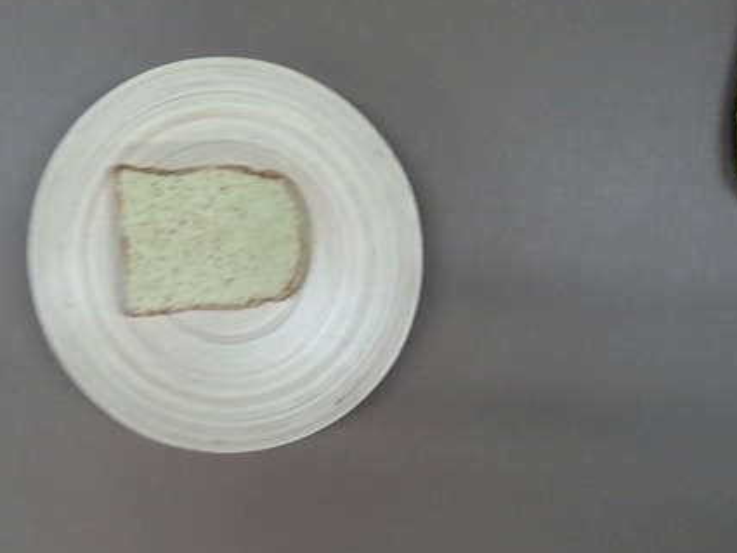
is the plate @ (247, 378) thinner than 10cm across
Return JSON.
=> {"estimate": false}
From this vantage point, how far off is the plate @ (247, 378) (cm)? No need to be exact. Return JSON.
=> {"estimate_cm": 56}
